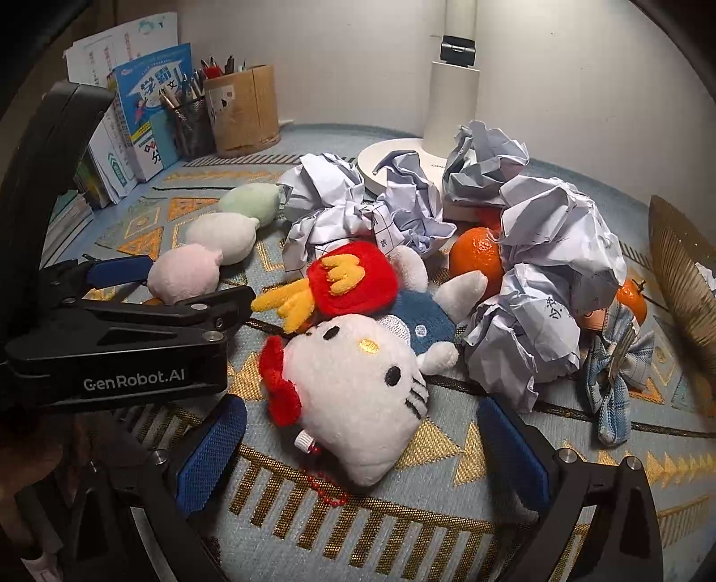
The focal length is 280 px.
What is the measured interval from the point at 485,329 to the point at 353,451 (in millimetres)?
69

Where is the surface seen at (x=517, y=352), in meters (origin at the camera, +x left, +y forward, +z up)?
(-0.059, 0.092, -0.013)

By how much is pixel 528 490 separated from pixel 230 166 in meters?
0.383

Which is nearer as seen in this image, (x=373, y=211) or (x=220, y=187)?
(x=373, y=211)

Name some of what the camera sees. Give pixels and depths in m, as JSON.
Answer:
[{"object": "kitty plush", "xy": [358, 394], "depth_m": 0.079}]

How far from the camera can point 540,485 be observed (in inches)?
2.20

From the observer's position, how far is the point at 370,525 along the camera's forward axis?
0.083m

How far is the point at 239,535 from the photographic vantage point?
77 millimetres

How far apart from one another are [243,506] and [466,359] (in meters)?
0.116

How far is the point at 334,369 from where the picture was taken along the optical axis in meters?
0.082

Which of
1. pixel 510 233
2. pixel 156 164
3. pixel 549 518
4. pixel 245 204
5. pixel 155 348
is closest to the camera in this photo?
pixel 549 518

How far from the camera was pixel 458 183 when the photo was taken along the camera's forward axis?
0.152m

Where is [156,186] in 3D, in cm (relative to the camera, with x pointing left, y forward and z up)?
(28.3, 26.9, 17.9)

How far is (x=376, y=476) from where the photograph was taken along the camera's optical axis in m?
0.077

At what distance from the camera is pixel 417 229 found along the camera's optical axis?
0.453 ft

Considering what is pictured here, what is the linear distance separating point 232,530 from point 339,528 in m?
0.045

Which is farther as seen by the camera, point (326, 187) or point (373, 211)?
point (326, 187)

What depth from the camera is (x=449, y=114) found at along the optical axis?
0.195m
